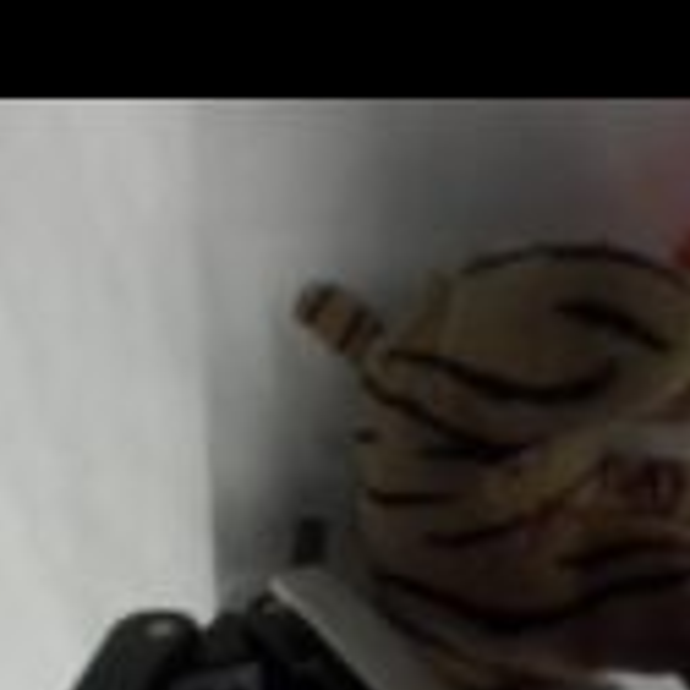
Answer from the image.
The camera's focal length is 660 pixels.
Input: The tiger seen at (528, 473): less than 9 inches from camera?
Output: yes
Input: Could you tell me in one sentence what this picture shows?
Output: A blurry, dim view of a tan plush toy with dark stripes in front of a pale background, with black and grey gripper parts at the bottom edge.
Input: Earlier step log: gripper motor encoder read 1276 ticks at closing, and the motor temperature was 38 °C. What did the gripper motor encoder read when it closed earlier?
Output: The gripper motor encoder read 1276 ticks at closing.
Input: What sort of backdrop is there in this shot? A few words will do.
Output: A plain, pale grey-white backdrop
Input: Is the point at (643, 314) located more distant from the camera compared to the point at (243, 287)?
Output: no
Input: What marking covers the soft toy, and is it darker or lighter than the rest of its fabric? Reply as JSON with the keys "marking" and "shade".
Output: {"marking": "stripes", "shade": "darker"}
